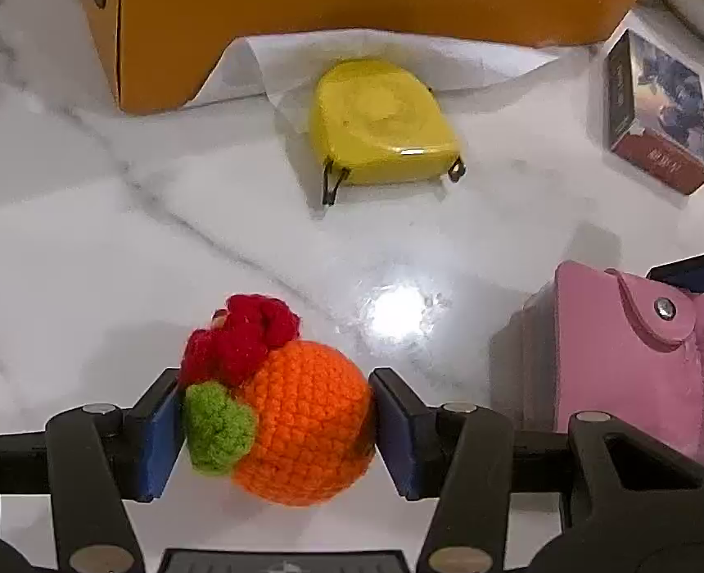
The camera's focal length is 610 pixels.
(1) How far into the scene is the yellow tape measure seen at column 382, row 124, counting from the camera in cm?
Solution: about 22.1 cm
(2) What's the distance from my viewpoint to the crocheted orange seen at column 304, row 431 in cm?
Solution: about 13.2 cm
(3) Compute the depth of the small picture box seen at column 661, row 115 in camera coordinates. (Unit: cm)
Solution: about 27.6 cm
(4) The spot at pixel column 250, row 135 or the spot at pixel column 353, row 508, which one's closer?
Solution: the spot at pixel column 353, row 508
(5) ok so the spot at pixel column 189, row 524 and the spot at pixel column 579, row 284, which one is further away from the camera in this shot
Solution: the spot at pixel column 579, row 284
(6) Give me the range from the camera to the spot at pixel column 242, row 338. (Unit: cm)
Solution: about 13.6 cm
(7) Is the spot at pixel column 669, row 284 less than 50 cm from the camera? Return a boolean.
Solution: true
